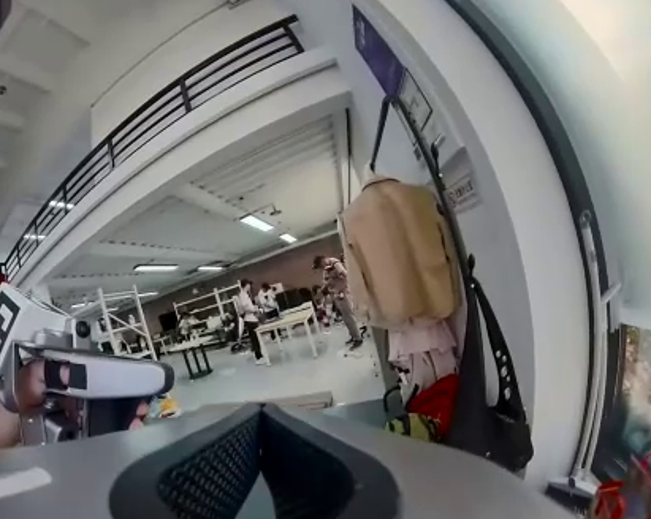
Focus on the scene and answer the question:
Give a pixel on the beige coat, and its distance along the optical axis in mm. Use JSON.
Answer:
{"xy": [399, 252], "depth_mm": 1253}

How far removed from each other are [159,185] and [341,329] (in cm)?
458.0

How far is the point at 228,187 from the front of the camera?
126.38 inches

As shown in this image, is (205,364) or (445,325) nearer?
(445,325)

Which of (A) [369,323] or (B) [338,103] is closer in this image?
(A) [369,323]

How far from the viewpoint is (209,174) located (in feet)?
8.941

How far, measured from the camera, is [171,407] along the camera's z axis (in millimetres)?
2405

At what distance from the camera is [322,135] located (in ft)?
9.348

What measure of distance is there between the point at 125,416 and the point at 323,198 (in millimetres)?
4948

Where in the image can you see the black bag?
(488, 402)

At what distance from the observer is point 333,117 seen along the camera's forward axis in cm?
252.3

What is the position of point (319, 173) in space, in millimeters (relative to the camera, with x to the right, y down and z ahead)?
(-73, -1381, 3814)

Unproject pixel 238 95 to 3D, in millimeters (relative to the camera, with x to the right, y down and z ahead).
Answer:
(-682, -1453, 1817)

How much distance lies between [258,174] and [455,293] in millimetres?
2904

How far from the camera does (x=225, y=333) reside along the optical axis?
5.286 m

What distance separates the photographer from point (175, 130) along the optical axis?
1.880 metres

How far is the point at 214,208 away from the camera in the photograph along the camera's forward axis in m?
3.344

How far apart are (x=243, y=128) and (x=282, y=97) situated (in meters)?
0.433

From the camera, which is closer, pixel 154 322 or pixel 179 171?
pixel 179 171
